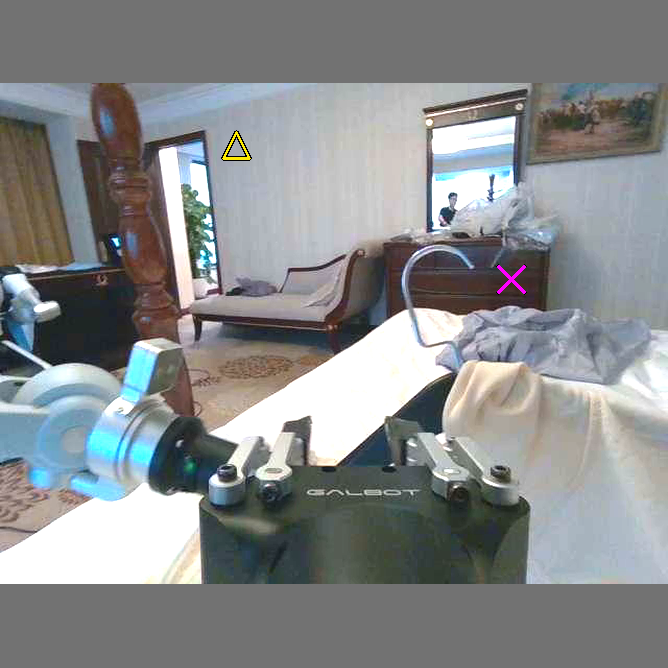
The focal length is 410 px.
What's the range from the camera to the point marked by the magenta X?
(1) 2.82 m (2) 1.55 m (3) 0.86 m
1
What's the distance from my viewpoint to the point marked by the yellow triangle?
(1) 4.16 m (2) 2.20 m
1
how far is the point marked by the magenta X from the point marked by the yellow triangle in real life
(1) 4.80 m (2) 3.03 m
2
